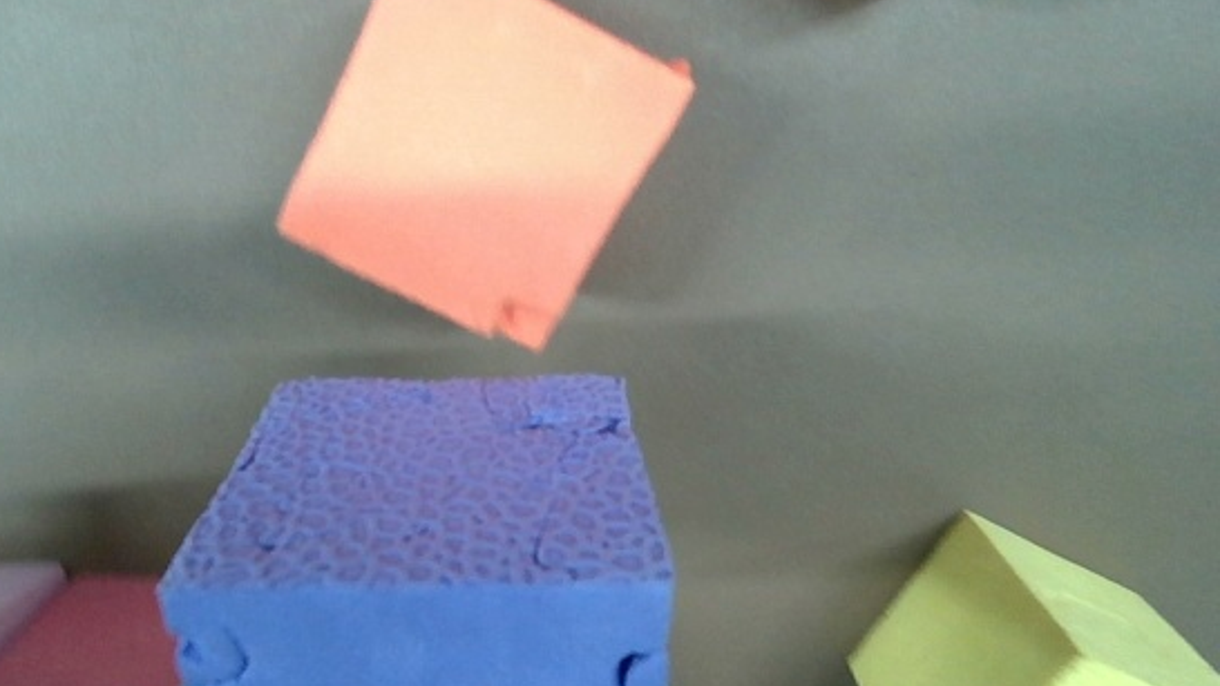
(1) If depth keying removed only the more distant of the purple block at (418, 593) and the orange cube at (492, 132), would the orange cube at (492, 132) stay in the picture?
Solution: No.
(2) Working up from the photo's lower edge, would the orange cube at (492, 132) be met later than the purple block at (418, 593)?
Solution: Yes.
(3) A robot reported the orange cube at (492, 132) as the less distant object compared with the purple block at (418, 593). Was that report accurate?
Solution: No.
